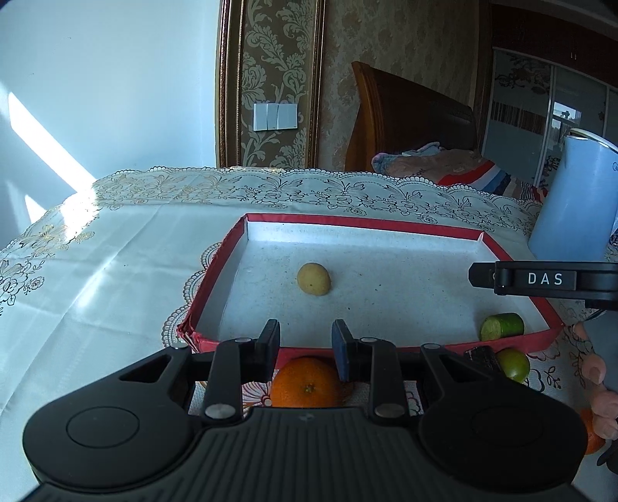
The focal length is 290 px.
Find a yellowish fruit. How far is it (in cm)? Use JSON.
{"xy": [314, 279], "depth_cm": 25.6}
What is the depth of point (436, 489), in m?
0.035
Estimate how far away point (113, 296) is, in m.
0.238
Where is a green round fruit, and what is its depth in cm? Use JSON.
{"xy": [513, 364], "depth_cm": 16.7}
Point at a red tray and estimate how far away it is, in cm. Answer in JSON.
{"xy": [211, 286], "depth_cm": 23.0}
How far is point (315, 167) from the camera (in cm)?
115.4
